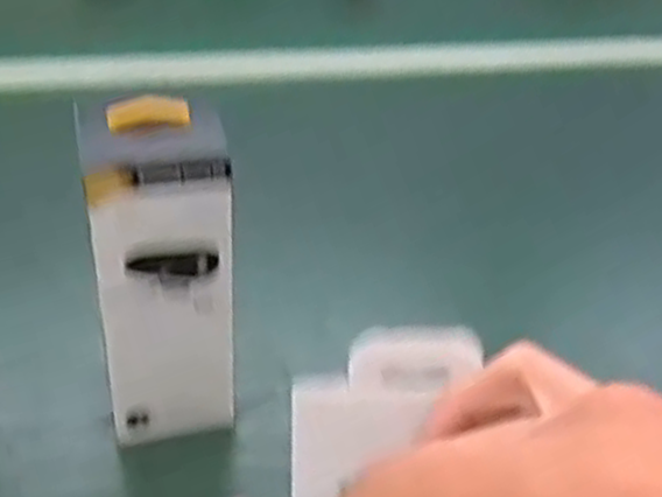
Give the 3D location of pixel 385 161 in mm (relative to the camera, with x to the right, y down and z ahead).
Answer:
(55, -88, 947)

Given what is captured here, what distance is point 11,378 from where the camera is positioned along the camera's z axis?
63.8 cm

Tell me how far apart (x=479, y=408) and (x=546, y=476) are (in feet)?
0.267

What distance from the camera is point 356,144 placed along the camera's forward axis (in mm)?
943

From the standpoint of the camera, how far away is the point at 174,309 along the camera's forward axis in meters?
0.527

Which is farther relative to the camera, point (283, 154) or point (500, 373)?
point (283, 154)

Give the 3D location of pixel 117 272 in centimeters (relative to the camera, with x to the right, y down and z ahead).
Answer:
(-11.5, 1.3, 50.3)

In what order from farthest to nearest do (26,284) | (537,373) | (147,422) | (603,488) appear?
(26,284) > (147,422) > (537,373) > (603,488)

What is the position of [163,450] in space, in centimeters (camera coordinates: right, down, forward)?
(-10.6, 12.8, 58.9)

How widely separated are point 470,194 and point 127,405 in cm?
48.5

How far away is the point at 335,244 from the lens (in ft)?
3.212

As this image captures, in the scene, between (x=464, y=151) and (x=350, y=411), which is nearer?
(x=350, y=411)

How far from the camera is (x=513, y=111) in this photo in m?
0.902

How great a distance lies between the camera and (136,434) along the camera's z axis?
1.904 feet

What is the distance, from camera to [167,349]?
54.6 centimetres

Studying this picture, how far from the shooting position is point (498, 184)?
0.935 metres

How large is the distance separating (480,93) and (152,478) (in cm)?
50.5

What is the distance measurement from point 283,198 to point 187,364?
1.408ft

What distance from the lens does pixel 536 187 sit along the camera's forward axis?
36.32 inches

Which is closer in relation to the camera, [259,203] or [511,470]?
[511,470]

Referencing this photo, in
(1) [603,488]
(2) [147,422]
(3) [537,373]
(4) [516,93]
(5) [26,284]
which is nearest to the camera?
(1) [603,488]

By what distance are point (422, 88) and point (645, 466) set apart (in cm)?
76.6

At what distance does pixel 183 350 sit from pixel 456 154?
466 mm
